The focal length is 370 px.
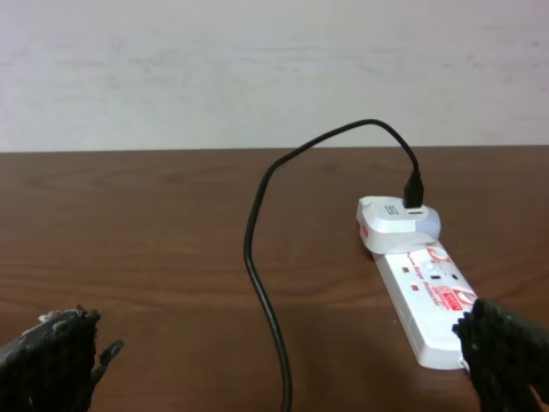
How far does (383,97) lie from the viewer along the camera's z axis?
587 mm

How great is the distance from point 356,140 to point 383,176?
0.11m

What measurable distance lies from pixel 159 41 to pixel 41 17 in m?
0.16

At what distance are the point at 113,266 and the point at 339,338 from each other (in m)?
0.23

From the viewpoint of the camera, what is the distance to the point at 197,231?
0.42 meters

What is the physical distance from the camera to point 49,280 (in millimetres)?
354

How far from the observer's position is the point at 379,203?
0.36m

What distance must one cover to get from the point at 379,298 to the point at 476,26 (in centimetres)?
44.5

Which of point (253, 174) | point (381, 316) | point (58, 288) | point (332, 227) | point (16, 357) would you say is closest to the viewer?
point (16, 357)

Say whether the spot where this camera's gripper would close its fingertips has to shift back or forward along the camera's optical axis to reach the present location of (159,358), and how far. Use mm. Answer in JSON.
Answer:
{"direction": "forward", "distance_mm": 186}

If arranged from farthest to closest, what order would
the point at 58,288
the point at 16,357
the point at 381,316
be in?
1. the point at 58,288
2. the point at 381,316
3. the point at 16,357

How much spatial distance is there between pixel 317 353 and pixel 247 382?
5.8 cm

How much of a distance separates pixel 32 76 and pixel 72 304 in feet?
1.34

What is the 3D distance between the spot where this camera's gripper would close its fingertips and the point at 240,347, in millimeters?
210

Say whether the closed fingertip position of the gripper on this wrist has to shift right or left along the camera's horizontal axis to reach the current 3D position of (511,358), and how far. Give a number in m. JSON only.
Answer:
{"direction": "right", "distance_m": 0.051}

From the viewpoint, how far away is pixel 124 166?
57.0 centimetres

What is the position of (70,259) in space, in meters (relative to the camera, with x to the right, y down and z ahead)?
(-0.213, 0.055, 0.382)

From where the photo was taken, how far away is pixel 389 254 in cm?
34.7

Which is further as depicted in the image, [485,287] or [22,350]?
[485,287]

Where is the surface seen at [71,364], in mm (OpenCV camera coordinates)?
(-45, 35, 82)

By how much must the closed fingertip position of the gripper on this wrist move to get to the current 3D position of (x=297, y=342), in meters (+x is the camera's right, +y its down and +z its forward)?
(0.020, 0.074, 0.199)

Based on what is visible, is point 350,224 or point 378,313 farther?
point 350,224

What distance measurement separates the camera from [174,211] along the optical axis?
0.46 meters

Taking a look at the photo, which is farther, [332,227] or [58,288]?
[332,227]

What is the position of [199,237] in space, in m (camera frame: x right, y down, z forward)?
(-0.083, 0.035, 0.412)

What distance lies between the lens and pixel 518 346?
0.245ft

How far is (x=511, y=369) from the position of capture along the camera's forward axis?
78 millimetres
